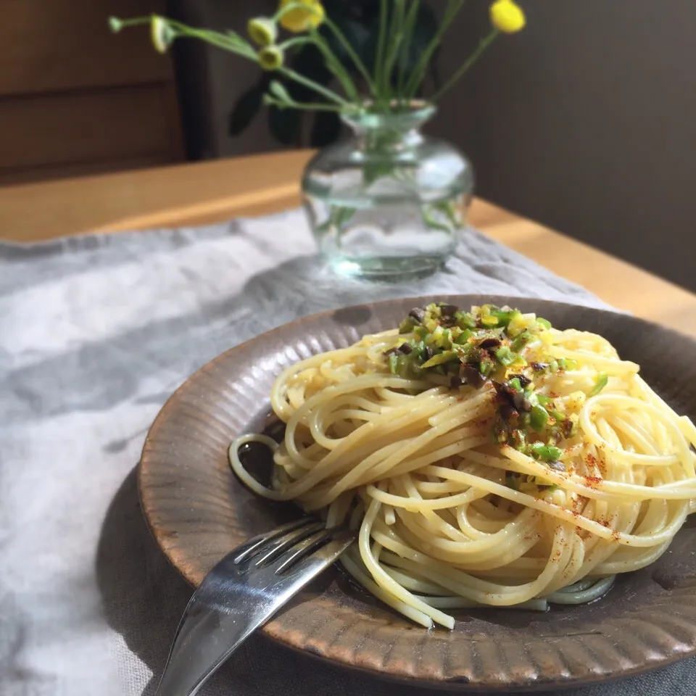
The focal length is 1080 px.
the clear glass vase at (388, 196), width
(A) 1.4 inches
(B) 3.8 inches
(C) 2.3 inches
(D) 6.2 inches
B

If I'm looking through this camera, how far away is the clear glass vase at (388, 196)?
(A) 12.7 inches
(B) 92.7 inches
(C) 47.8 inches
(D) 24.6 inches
D

